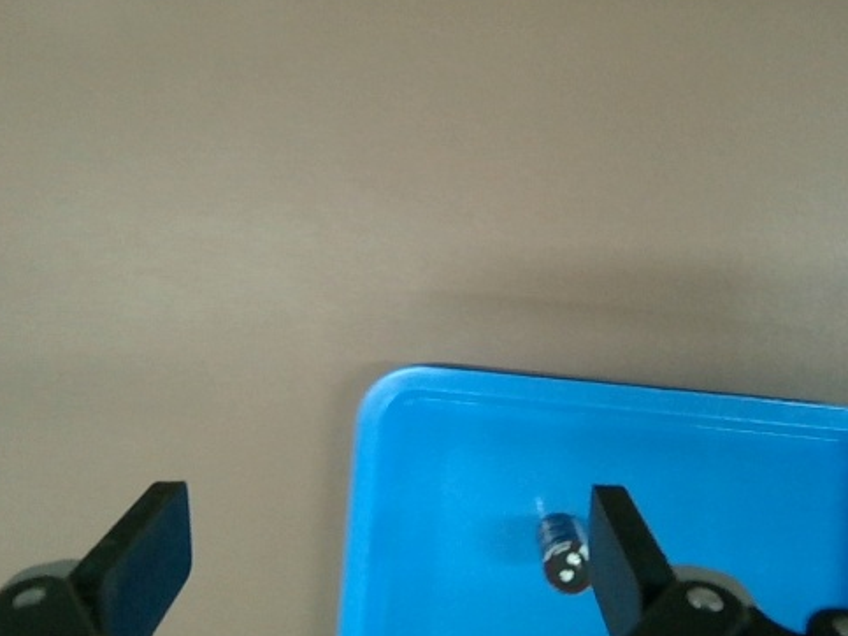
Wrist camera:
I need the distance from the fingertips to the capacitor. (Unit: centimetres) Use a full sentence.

Measured from the fingertips, the capacitor is 27 cm away.

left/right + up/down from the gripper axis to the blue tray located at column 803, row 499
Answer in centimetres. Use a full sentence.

In the gripper's frame, pointing the fingers straight at the blue tray located at column 803, row 499 calls for a shift of 24 cm to the right and 10 cm down.

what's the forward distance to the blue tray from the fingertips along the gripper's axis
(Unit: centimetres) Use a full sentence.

The axial distance from the jaws to the blue tray is 24 cm.

